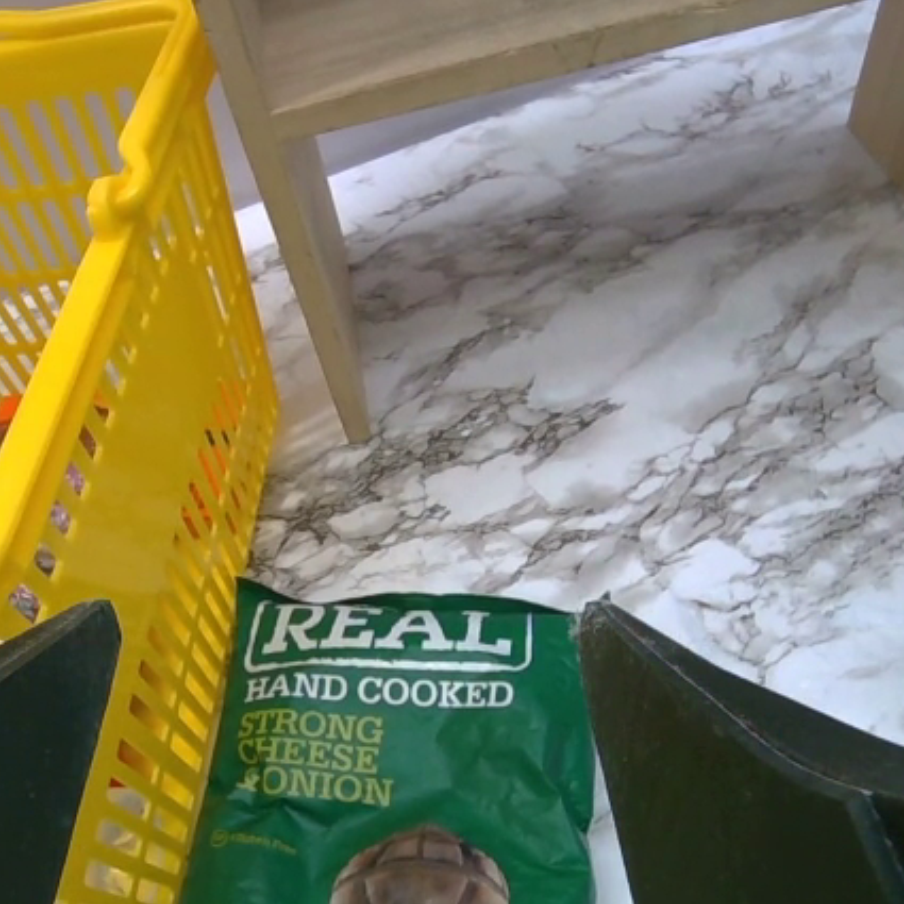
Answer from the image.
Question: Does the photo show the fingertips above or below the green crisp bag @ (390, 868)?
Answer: above

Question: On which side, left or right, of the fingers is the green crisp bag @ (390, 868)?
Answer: right

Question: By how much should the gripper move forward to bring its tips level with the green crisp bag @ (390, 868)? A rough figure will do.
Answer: 1 inch

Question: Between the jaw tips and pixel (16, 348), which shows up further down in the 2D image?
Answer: the jaw tips

